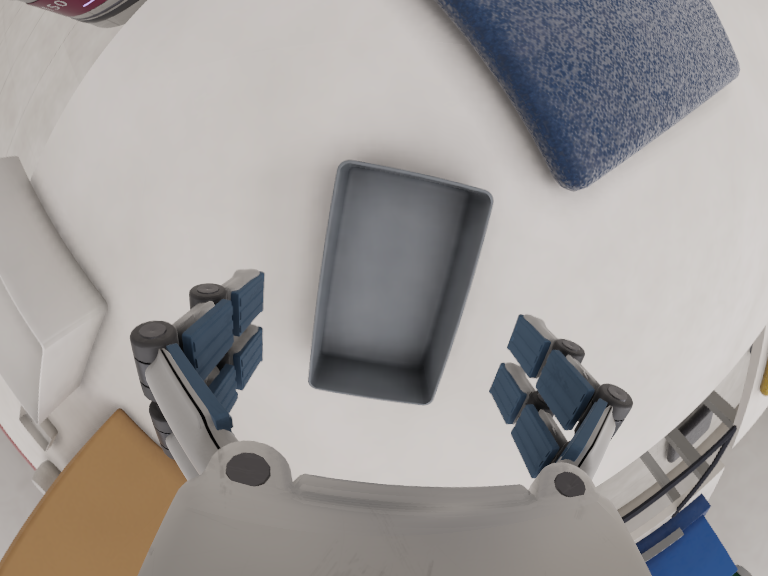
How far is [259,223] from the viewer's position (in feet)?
1.034

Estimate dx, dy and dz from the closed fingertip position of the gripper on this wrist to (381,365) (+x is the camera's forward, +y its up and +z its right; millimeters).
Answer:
(219, -67, -5)

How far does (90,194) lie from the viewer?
0.289 metres

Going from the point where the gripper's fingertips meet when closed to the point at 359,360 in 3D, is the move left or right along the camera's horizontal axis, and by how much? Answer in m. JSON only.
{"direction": "left", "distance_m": 0.031}

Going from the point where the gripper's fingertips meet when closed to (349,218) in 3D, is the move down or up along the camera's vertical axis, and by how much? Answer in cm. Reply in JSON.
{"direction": "up", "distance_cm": 9.5}

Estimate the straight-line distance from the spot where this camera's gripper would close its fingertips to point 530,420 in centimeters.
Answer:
7.4

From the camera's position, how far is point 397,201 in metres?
0.308

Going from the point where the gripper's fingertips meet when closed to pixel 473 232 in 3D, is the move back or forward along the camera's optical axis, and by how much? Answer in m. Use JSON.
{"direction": "forward", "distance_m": 0.130}

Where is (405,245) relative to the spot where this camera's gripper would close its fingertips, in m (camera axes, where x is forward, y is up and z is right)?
(0.176, 0.068, 0.020)

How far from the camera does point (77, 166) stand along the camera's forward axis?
0.897ft

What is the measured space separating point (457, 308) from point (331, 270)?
134mm

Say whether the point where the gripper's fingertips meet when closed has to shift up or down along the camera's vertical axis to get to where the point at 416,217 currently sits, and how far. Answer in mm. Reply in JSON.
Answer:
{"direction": "up", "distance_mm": 96}

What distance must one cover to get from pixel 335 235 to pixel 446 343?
15.0cm

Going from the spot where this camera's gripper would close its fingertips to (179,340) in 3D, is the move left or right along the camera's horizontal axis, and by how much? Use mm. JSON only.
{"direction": "left", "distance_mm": 65}

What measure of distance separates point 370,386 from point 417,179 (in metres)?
0.218

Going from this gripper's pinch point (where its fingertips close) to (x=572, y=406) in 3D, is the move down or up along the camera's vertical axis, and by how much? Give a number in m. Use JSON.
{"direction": "down", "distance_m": 0.017}

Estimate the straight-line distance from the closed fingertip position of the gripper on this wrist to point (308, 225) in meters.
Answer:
0.208

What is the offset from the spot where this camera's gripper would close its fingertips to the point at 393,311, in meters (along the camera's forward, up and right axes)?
(0.201, -0.002, 0.009)

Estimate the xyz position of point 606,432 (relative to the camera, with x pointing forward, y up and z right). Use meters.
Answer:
(0.071, -0.043, 0.066)

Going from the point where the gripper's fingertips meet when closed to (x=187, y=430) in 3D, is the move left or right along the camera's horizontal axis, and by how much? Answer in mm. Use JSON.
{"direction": "left", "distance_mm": 43}
